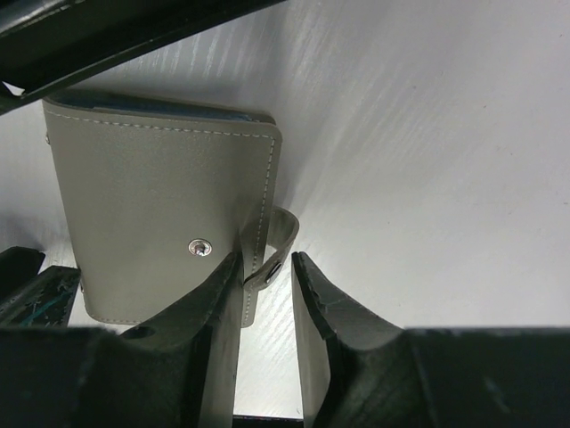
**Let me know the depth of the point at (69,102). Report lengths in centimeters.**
11.9 centimeters.

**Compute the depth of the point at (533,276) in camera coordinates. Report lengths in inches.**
9.1 inches.

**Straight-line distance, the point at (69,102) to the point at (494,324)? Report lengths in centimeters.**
27.0 centimeters.

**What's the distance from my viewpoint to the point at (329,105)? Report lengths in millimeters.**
145 millimeters.

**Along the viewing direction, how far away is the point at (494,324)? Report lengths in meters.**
0.257 meters.

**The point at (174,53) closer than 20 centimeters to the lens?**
Yep.

